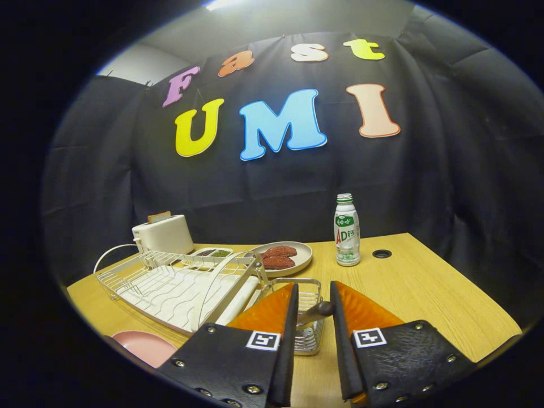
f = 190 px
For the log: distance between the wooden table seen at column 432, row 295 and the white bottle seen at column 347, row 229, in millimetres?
251
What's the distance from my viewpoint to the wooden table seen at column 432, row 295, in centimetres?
19
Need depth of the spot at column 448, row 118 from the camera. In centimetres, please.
39
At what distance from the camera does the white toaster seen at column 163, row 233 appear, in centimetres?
55
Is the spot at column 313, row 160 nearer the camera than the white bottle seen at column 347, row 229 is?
No
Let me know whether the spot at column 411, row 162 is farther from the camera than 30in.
No
